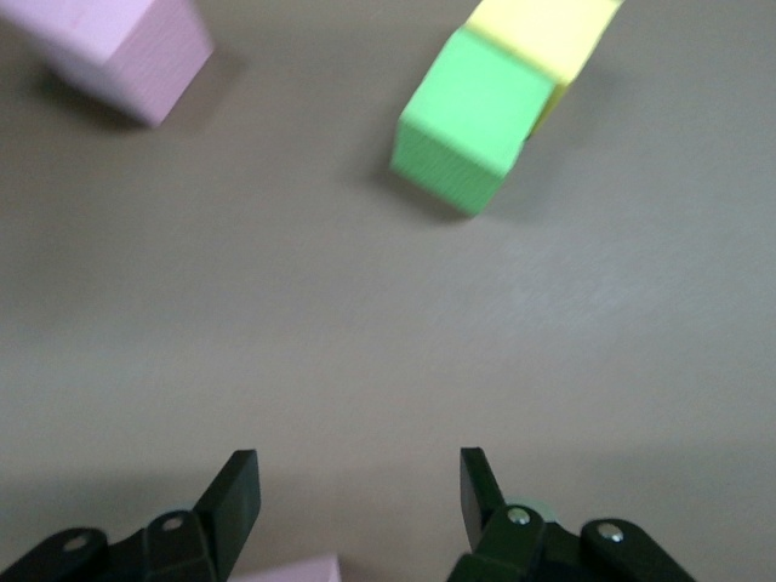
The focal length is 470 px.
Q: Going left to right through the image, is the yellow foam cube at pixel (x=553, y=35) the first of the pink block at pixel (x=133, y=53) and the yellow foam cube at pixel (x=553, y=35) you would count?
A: No.
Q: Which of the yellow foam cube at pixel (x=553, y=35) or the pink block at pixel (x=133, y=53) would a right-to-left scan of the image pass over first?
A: The yellow foam cube.
